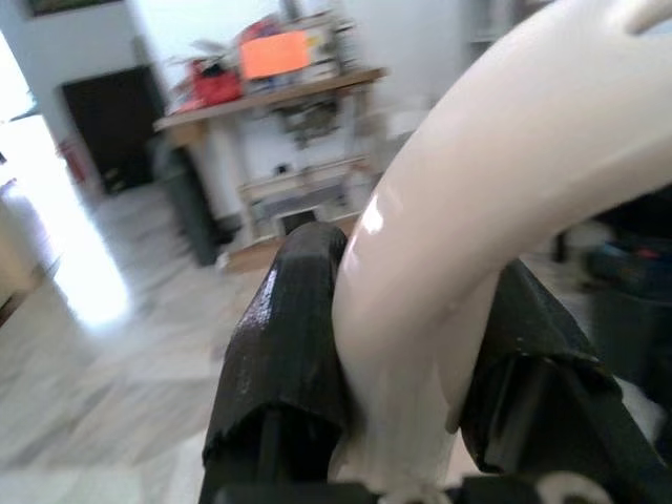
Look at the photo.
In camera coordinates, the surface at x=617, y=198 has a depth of 2.6 inches.
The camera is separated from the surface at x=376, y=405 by 2.6 inches.
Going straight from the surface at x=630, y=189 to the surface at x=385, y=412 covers 1.9 inches.
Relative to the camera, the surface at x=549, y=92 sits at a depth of 2.3 inches.
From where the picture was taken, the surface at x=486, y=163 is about 2.5 inches away.
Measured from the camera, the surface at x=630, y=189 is 2.5 inches away.
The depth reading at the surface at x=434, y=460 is 3.0 inches.
